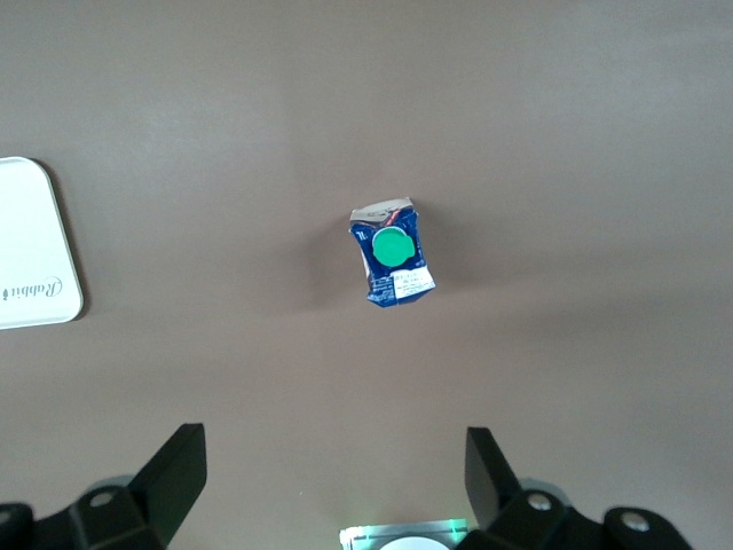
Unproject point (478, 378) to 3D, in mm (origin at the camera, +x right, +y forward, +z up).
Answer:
(152, 618, -142)

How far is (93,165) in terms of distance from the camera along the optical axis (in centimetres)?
56.0

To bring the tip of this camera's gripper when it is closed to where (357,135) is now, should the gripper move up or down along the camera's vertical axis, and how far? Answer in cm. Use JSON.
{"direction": "up", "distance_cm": 23.3}

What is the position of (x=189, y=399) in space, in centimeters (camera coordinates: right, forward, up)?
(-25.9, 63.7, -17.7)

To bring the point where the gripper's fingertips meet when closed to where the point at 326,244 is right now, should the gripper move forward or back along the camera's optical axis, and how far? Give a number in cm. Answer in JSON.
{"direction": "forward", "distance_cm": 41.4}

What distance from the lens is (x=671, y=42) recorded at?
0.511 m

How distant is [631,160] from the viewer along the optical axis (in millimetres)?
543

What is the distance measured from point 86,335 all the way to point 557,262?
65.1 cm

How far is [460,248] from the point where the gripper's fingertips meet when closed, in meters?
0.441

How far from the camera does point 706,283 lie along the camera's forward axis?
0.578 meters

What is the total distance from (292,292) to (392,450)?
27.6 cm

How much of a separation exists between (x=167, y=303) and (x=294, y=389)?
0.693ft

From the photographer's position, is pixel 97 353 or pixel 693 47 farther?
pixel 97 353

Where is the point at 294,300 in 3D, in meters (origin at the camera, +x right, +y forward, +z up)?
(-0.100, 0.597, -0.032)

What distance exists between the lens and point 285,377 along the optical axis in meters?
0.625

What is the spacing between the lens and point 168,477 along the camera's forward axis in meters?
0.122

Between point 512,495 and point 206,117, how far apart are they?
1.812 feet

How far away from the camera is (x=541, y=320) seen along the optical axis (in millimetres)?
595

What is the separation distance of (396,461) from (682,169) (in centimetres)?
54.5

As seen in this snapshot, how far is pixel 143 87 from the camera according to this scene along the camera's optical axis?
536 millimetres

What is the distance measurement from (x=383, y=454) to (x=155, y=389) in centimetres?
34.4

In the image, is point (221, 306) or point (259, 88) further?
point (221, 306)

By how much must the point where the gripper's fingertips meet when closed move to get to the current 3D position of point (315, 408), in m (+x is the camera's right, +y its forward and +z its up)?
(-0.066, 0.472, -0.129)

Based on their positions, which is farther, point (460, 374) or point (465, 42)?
point (460, 374)

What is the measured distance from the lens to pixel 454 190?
557 millimetres
